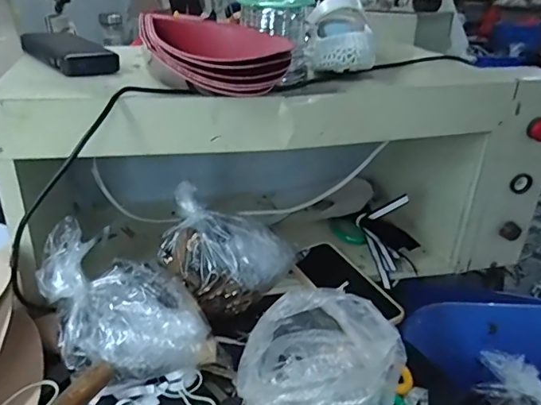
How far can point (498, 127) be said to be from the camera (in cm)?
59.5

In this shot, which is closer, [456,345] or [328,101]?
[328,101]

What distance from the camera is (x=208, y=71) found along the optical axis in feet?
1.52

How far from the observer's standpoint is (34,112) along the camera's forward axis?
45.8cm

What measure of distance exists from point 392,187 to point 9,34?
0.88 metres

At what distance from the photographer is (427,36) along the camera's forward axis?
1.57 metres

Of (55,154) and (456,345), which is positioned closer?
(55,154)

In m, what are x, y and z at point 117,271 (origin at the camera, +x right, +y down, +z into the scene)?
(-0.164, 0.075, 0.502)

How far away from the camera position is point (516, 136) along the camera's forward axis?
0.61 meters

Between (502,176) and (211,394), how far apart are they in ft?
1.51

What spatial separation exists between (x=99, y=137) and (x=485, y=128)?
0.46m

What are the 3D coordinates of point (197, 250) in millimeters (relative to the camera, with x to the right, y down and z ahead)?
(-86, 57, 557)

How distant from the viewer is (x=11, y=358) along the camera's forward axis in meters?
0.48

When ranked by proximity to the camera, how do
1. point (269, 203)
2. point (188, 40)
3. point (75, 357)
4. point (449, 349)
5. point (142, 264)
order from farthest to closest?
point (269, 203)
point (449, 349)
point (188, 40)
point (142, 264)
point (75, 357)

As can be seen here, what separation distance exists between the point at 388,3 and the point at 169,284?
122.2cm

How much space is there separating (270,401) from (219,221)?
239mm

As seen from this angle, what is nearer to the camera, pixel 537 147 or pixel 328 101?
pixel 328 101

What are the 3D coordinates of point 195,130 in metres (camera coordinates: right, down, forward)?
(-0.080, -0.077, 0.503)

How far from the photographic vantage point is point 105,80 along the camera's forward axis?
0.55 metres

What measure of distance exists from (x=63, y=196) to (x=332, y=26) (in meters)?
0.53

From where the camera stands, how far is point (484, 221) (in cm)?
67.8

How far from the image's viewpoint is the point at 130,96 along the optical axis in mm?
475

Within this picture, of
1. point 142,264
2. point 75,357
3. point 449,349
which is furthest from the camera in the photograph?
point 449,349
